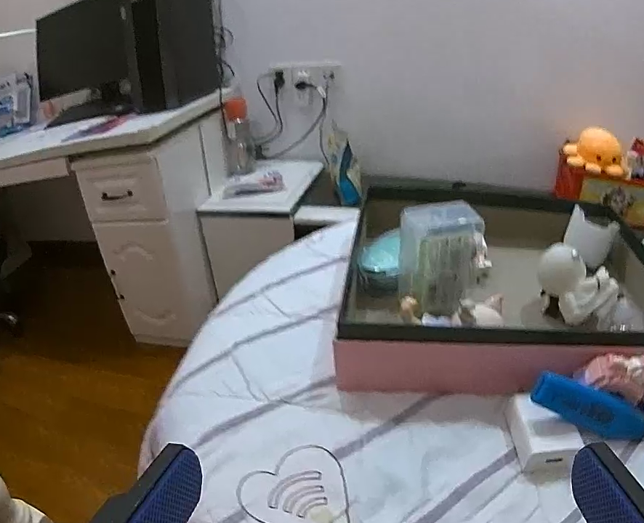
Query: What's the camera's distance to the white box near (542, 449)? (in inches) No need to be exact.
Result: 9 in or so.
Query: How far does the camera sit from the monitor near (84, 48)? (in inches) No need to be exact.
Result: Roughly 53 in.
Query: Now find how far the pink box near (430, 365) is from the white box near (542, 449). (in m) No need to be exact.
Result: Around 0.09 m.
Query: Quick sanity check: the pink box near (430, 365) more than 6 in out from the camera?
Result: yes
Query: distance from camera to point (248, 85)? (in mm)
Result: 1473 mm from the camera.
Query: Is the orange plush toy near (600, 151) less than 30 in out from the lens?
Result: no
